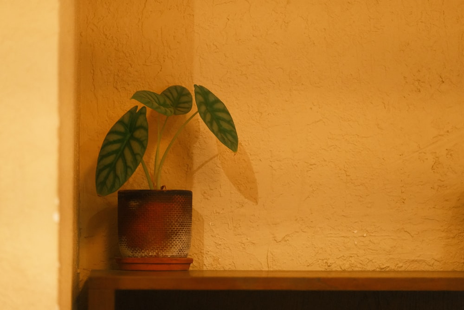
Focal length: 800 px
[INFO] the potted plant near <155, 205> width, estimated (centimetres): 22.7
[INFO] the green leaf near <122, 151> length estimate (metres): 0.155
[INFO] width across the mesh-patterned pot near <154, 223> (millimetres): 119
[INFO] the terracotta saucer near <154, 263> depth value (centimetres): 128.9
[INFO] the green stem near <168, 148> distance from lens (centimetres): 134.9
